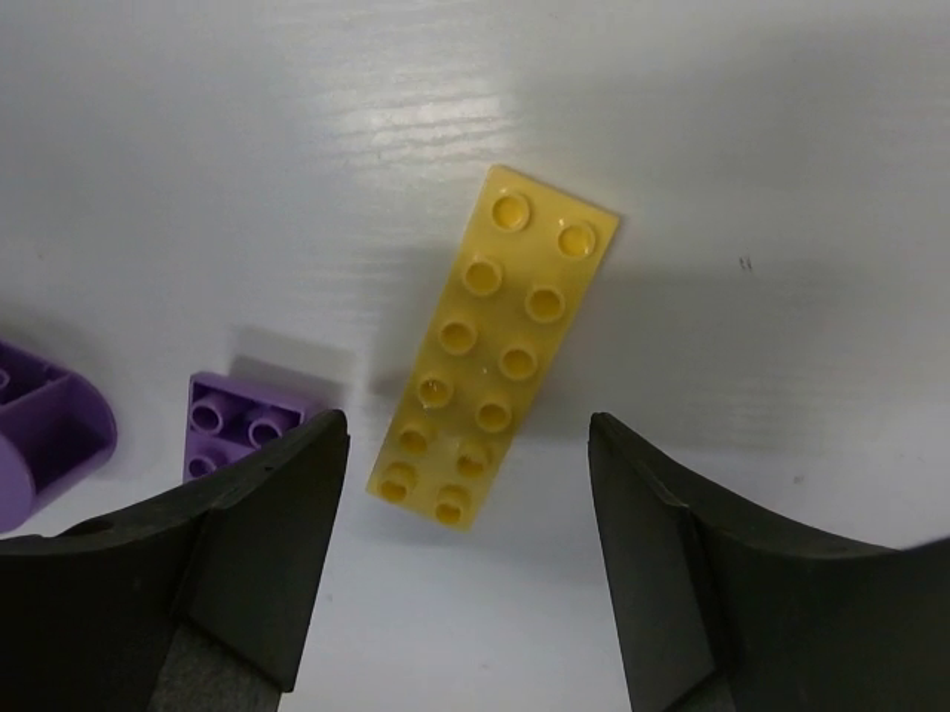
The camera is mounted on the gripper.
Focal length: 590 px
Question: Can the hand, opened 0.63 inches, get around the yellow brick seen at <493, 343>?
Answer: no

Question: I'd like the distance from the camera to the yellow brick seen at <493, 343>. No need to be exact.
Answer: Seen from the camera, the yellow brick seen at <493, 343> lies at a depth of 6 inches.

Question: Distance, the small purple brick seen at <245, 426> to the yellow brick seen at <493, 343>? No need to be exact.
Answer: The vector from the small purple brick seen at <245, 426> to the yellow brick seen at <493, 343> has a length of 3 inches.

